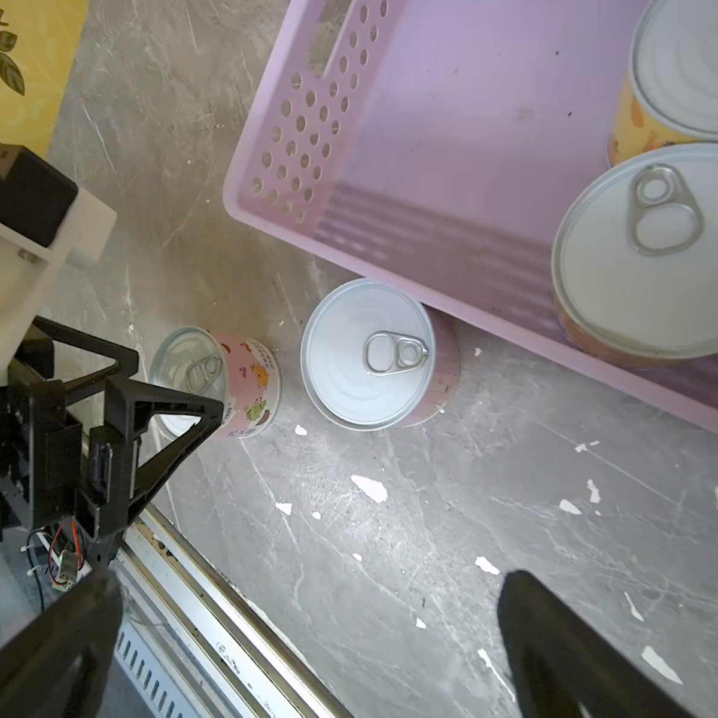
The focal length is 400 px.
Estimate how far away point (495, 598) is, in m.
0.225
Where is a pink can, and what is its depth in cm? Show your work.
Location: (215, 365)
Edge pixels: (170, 335), (273, 415)
Apparent span = √((273 − 170)² + (415 − 335)²) = 130 px
Actual span ≈ 9.3 cm
Depth = focal length × actual span / apparent span = 400 × 9.3 / 130 = 28.6 cm
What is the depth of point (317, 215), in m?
0.301
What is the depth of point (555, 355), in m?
0.150
